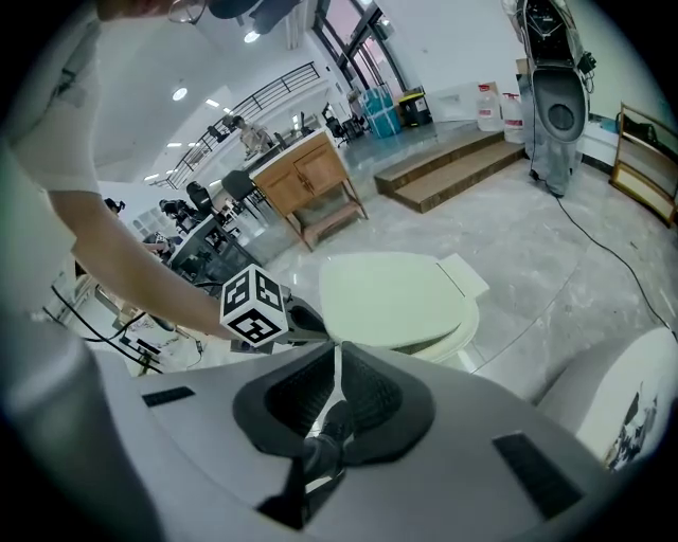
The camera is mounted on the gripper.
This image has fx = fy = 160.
Q1. Looking at this photo, what's the depth of the spot at pixel (x=222, y=336)? Roughly is fine.
A1. 22 cm

Q2. Looking at this photo, what's the depth of the spot at pixel (x=224, y=198)? Roughly is fine.
A2. 637 cm

Q3. Looking at this photo, what's the depth of the spot at pixel (x=453, y=195)? Roughly is fine.
A3. 98 cm

